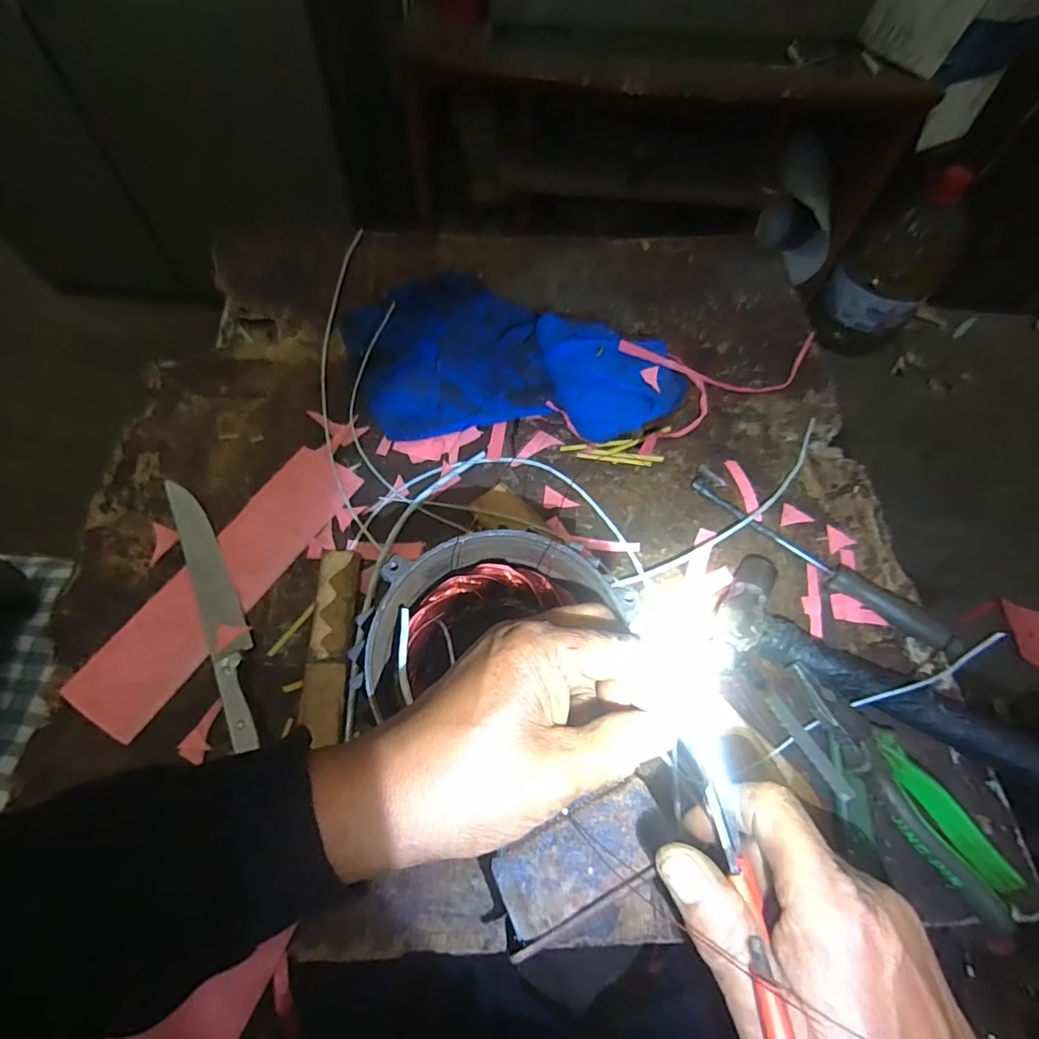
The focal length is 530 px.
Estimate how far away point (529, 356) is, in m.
0.53
